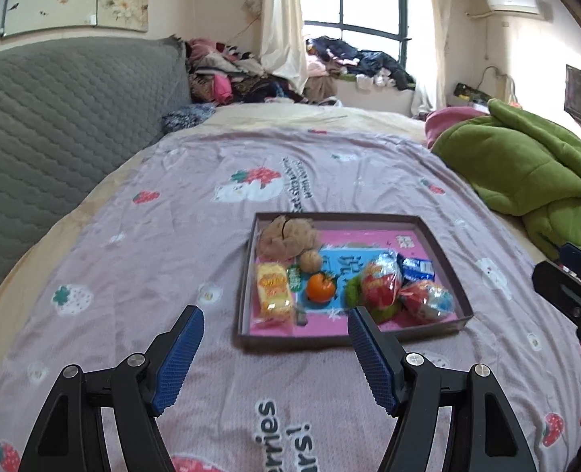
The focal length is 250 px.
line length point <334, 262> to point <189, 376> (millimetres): 252
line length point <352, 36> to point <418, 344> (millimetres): 3527
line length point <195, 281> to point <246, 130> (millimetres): 649
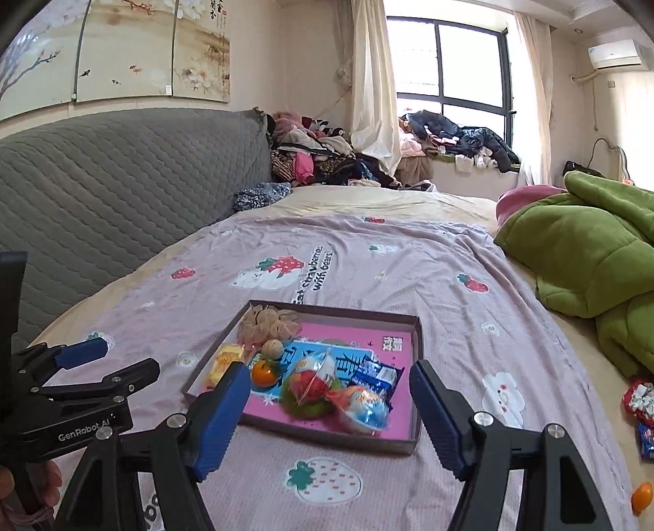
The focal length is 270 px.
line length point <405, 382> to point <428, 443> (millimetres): 97
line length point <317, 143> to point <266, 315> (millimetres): 1792
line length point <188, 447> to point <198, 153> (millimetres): 1303
